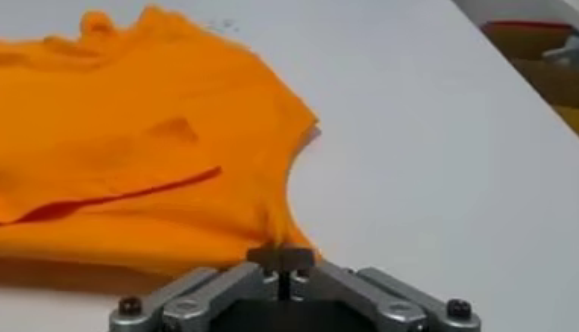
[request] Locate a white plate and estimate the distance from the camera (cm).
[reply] not in the image
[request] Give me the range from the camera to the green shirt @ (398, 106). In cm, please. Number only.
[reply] not found
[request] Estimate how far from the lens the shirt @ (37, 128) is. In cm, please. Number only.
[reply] 34.2
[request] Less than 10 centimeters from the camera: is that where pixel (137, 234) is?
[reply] no
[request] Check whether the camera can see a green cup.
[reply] no
